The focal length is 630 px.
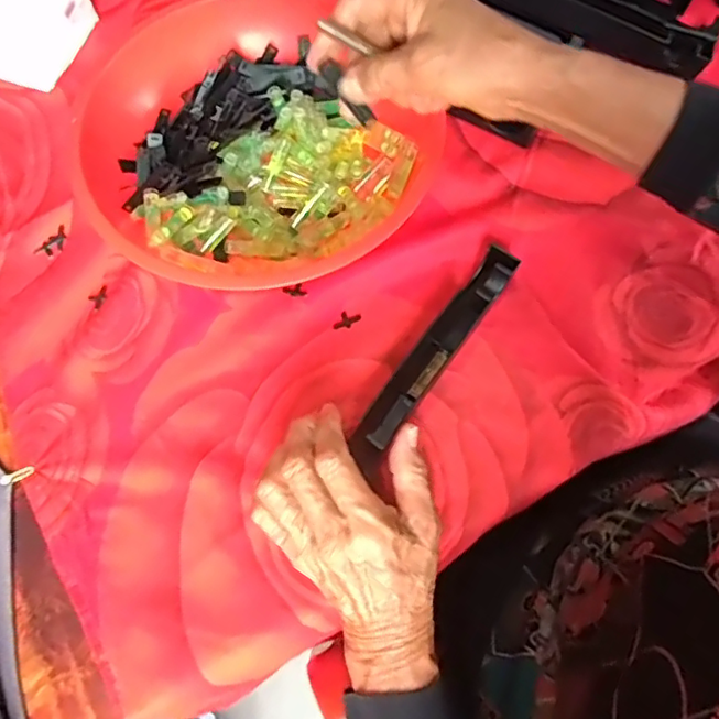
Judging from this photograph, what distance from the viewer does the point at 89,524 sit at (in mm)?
407

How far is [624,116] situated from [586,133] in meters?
0.022

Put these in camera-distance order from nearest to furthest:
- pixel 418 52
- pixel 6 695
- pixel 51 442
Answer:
1. pixel 418 52
2. pixel 6 695
3. pixel 51 442

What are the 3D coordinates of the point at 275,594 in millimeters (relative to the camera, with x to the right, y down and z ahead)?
(-51, 141, 390)

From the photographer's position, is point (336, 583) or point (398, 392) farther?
point (398, 392)

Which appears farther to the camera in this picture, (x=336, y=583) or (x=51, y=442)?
(x=51, y=442)

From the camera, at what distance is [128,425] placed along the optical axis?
427mm

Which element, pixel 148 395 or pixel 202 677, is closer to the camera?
pixel 202 677

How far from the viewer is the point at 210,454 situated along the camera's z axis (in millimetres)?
421

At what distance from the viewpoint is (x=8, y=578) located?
15.82 inches

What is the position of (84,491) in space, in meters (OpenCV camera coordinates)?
(-0.180, 0.085, 0.413)

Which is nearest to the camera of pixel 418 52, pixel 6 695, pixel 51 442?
pixel 418 52

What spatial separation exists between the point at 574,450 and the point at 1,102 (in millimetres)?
535

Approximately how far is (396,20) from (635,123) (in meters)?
0.141

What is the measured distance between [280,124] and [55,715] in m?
0.415

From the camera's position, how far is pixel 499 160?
0.480 meters

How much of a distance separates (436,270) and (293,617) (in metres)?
0.250

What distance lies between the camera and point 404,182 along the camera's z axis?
426 mm

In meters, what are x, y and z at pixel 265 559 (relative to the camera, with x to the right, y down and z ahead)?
(-0.058, 0.123, 0.397)

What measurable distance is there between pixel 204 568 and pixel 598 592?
0.231 m

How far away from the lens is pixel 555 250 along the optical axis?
46.0 cm

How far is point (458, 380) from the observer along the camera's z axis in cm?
43.3

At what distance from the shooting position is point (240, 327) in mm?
447
